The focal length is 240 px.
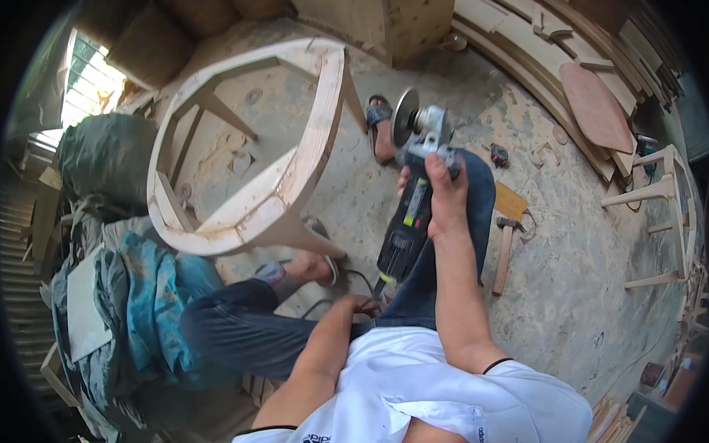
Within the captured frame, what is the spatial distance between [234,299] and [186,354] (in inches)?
14.47

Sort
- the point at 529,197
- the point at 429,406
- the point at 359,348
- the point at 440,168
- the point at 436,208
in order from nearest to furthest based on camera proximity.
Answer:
the point at 429,406 → the point at 440,168 → the point at 436,208 → the point at 359,348 → the point at 529,197

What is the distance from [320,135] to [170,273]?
2.018 ft

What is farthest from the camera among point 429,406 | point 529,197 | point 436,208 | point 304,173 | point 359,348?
point 529,197

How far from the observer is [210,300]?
372 mm

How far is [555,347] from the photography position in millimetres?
598

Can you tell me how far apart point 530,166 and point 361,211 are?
698 millimetres

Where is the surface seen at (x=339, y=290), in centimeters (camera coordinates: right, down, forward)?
(-5.0, 22.9, 76.9)

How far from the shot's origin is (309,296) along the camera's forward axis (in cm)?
79.0

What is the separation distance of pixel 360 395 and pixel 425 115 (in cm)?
35.2

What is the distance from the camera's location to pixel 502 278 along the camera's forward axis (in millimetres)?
676

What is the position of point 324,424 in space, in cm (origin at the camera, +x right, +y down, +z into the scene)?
(-3.5, 22.1, 18.8)

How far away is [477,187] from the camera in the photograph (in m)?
0.36

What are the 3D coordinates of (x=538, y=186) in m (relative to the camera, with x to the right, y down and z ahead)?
(0.715, -0.146, 0.715)

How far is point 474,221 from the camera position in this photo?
0.37 m

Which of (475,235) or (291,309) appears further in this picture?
(291,309)

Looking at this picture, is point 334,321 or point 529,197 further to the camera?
point 529,197

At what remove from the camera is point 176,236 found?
380 mm

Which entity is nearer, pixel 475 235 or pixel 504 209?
pixel 475 235

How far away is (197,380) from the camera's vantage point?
0.53m

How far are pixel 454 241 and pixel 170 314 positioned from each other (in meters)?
0.76

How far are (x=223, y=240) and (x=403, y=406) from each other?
359mm

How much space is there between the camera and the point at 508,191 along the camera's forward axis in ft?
2.44
